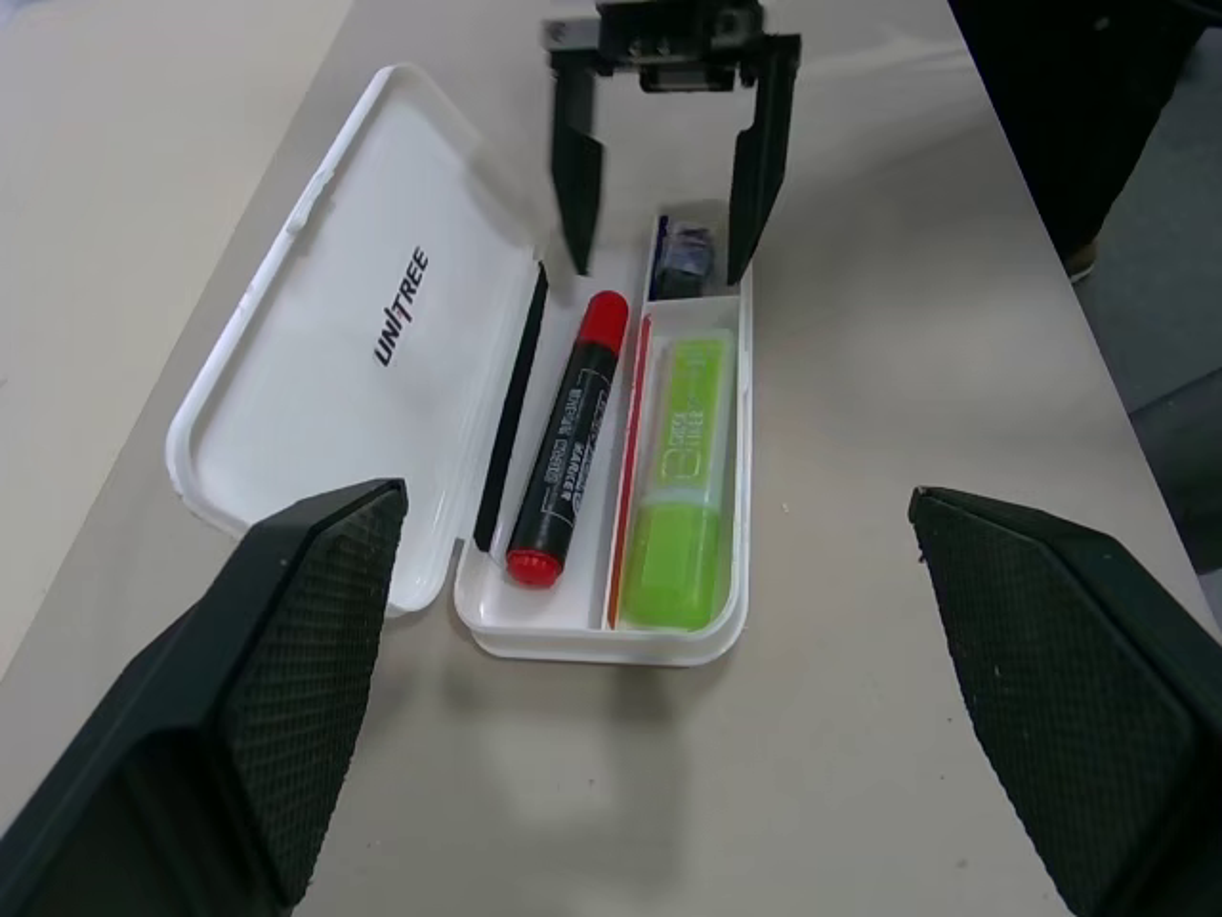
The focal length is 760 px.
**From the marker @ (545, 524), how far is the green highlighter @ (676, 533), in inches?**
roughly 1.6in

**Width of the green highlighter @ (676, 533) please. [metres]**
Roughly 0.023m.

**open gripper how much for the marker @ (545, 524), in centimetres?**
I'd say 1.7cm.

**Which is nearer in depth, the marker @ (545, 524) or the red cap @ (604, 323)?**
The marker.

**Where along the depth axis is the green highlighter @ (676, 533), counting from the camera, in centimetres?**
The camera is 21.7cm from the green highlighter @ (676, 533).

